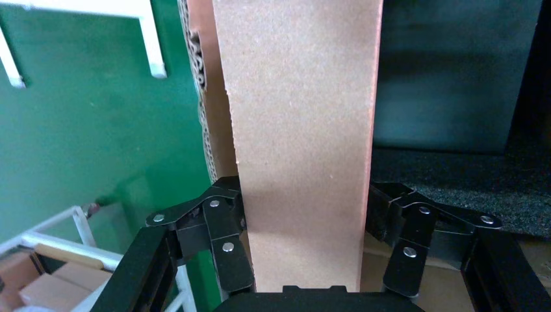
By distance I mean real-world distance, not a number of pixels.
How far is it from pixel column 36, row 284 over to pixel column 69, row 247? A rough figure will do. It's about 19 cm.
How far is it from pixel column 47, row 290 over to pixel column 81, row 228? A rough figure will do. It's about 75 cm.
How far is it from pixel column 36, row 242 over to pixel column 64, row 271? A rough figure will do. It's about 37 cm.
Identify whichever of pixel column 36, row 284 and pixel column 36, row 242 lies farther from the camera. That would be pixel column 36, row 242.
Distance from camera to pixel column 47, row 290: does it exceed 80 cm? yes
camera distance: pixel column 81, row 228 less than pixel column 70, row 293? no
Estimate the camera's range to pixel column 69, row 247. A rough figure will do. Approximately 131 cm.
